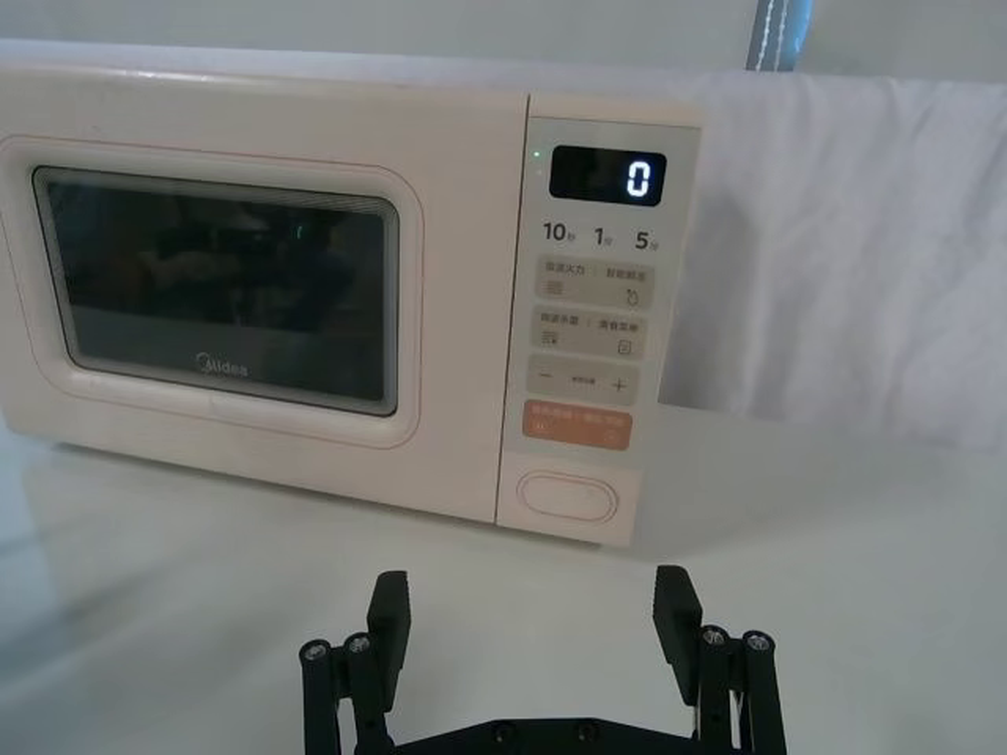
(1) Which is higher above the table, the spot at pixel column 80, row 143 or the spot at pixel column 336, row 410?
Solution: The spot at pixel column 80, row 143.
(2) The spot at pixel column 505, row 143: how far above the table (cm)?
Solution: 22.9 centimetres.
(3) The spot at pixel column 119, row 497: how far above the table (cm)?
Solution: 0.0 centimetres.
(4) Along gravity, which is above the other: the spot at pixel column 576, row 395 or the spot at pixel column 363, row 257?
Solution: The spot at pixel column 363, row 257.
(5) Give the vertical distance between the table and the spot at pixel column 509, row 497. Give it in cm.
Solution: 3.5 centimetres.
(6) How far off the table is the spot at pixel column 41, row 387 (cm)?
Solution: 5.3 centimetres.
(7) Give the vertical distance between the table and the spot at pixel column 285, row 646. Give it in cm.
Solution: 0.0 centimetres.
